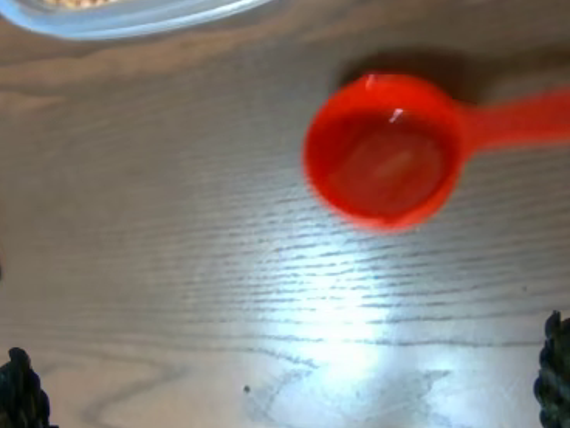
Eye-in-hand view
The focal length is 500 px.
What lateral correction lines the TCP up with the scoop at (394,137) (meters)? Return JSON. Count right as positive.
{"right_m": 0.053}
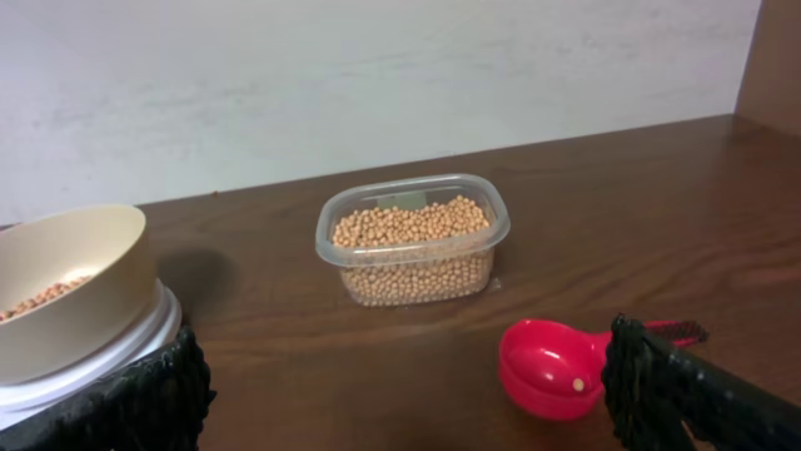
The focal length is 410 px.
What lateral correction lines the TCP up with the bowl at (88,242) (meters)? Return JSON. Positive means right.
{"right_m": -0.286}
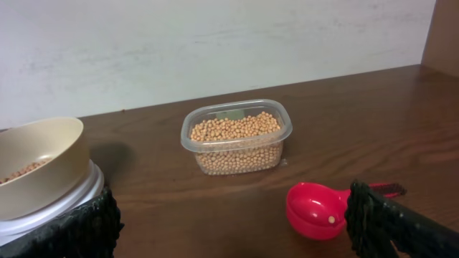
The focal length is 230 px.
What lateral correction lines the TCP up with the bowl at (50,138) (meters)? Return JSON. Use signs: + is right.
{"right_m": -0.287}
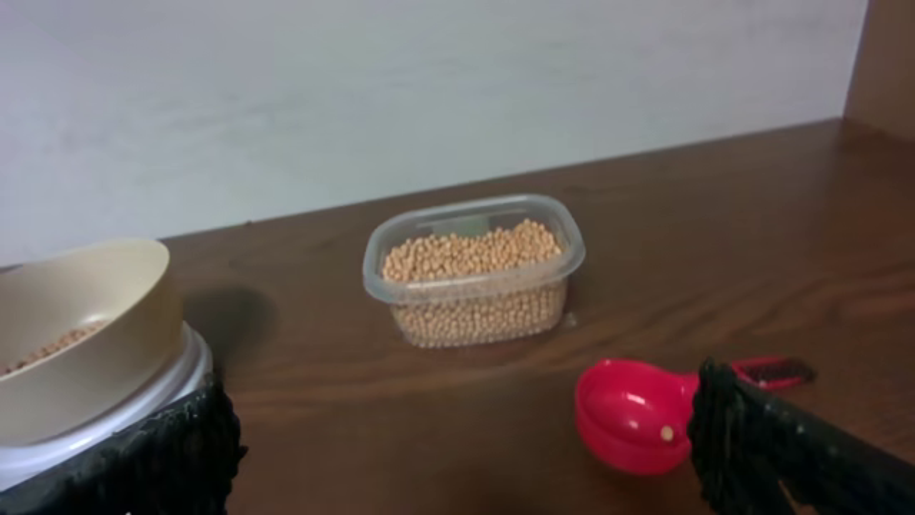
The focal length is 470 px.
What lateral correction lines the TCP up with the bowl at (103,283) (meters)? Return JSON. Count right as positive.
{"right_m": -0.286}
